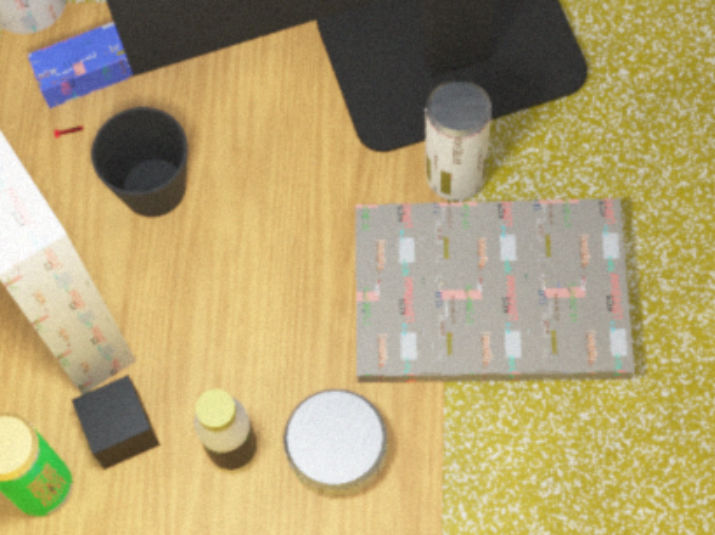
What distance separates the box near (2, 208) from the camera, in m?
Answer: About 1.06 m.
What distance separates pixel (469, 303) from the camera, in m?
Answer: About 1.30 m.
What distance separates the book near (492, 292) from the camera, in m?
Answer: About 1.31 m.
